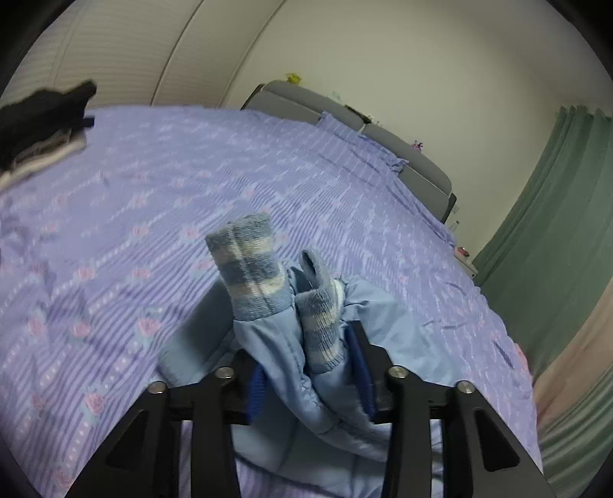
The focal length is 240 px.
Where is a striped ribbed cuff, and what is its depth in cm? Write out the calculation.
Pixel: (252, 272)
Endpoints: (221, 276), (278, 260)
Apparent size = sqrt((278 - 221)^2 + (276 - 260)^2) = 59 px
Physical size ≈ 2.1 cm
Depth = focal length * physical size / apparent size = 240 * 2.1 / 59 = 8.5 cm
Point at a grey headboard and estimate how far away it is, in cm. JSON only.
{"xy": [282, 99], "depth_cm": 144.0}
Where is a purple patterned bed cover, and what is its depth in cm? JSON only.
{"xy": [107, 263], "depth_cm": 17.1}
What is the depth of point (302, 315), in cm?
9.3
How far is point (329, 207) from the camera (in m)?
0.524
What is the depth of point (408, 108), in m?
1.480
